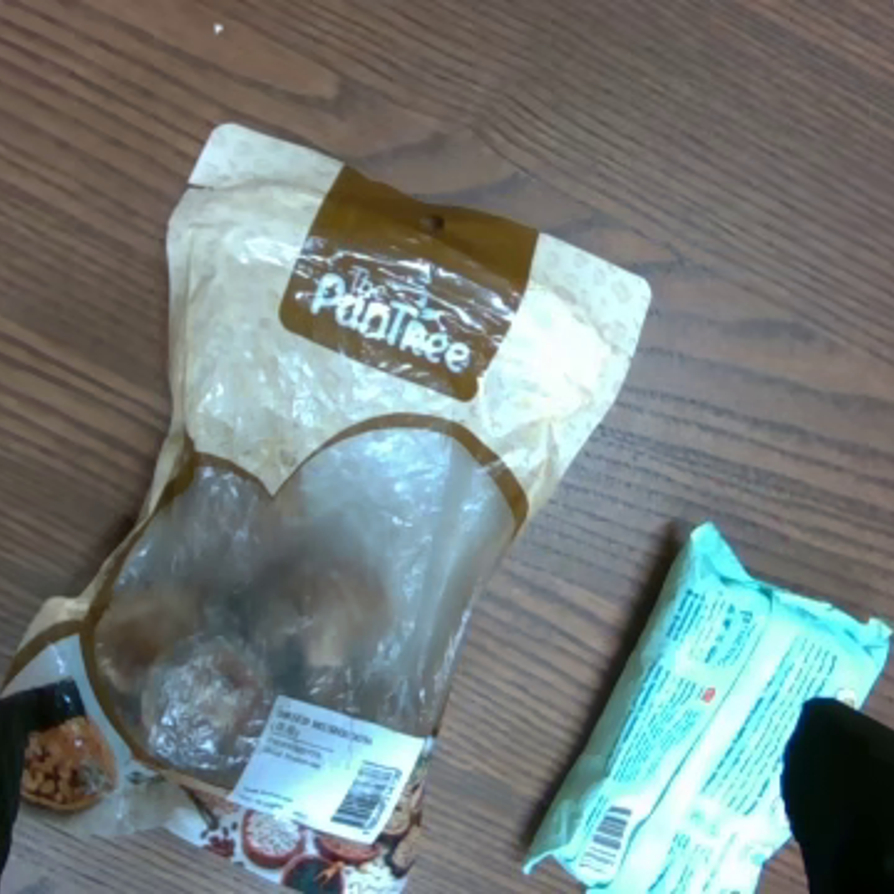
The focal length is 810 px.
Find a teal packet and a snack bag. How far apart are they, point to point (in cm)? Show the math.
Teal packet: pixel (666, 823), depth ≈ 26.3 cm
Snack bag: pixel (406, 336), depth ≈ 25.3 cm
Difference in the image plane ≈ 17.9 cm
Depth difference = 26.3 − 25.3 = 1.0 cm
Straight-line distance = √(difference in the image plane² + depth difference²) = √(17.9² + 1.0²) = 17.9 cm
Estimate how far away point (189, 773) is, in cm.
22.8
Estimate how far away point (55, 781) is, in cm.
23.2
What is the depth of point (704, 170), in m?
0.28
